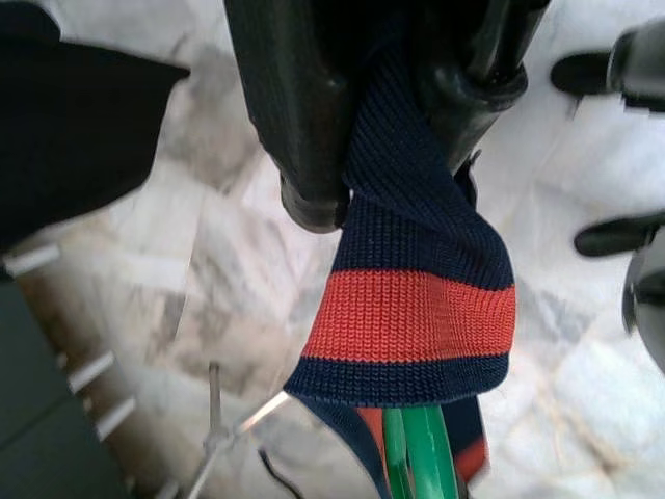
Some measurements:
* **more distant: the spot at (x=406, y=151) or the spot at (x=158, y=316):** the spot at (x=158, y=316)
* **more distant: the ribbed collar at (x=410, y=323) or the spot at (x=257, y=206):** the spot at (x=257, y=206)
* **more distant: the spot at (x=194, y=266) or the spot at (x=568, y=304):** the spot at (x=194, y=266)
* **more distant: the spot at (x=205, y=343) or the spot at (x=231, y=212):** the spot at (x=205, y=343)
